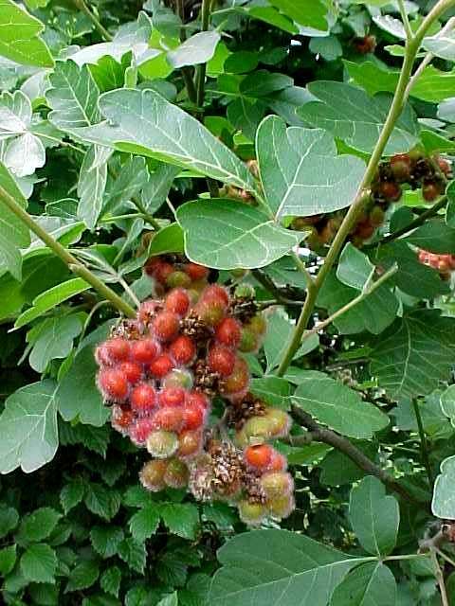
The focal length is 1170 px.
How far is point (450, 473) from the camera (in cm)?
24.3
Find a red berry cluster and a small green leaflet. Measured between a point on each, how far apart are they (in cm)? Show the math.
Red berry cluster: at (187, 384), depth: about 26.6 cm
Small green leaflet: at (163, 136), depth: about 24.9 cm
Gap across the image: about 5.4 cm
Depth gap = 26.6 - 24.9 = 1.7 cm
Distance = sqrt(gap across the image^2 + depth gap^2) = sqrt(5.4^2 + 1.7^2) = 5.7 cm
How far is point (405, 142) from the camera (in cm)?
29.5
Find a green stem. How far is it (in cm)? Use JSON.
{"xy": [423, 442], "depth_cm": 37.4}
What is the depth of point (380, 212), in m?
0.331
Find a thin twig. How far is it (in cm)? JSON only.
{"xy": [350, 452], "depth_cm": 33.0}
